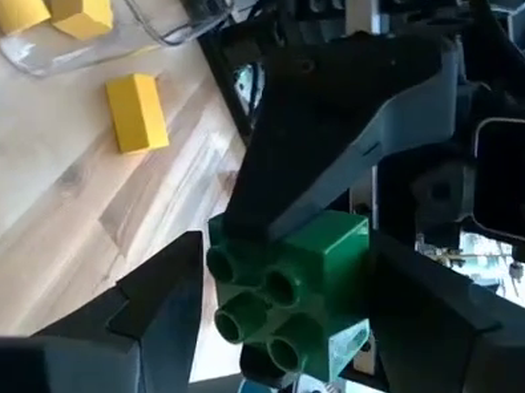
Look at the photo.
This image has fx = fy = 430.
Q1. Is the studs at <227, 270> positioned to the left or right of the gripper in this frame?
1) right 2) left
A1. 2)

